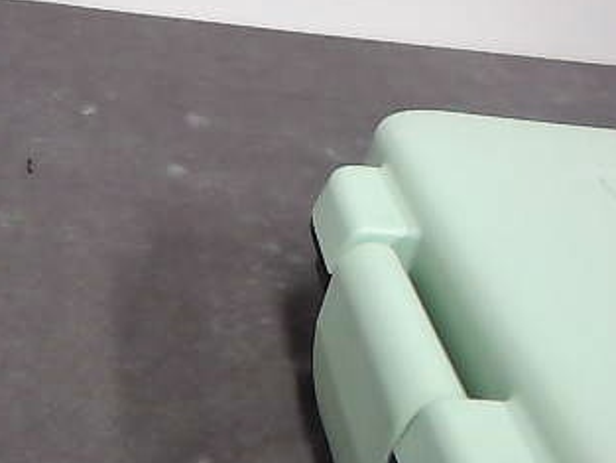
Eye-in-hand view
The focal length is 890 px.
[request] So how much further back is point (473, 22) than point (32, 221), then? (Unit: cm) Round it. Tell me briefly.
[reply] 35 centimeters, approximately.
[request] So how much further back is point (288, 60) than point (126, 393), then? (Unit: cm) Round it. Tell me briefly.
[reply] 35 centimeters, approximately.
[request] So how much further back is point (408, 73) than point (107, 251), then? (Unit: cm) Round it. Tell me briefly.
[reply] 29 centimeters, approximately.
